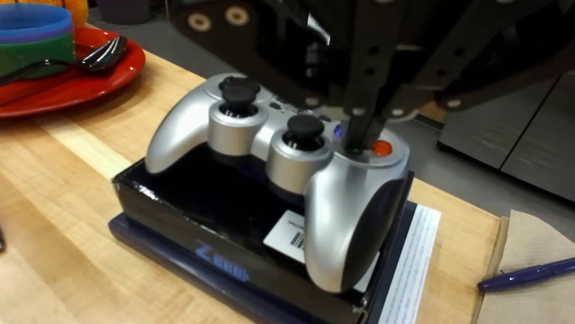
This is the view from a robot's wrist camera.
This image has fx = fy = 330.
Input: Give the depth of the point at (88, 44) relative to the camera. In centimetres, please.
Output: About 46.0cm.
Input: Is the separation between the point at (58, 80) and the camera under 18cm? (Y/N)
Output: N.
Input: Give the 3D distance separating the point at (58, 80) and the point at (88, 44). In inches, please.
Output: About 4.0in.
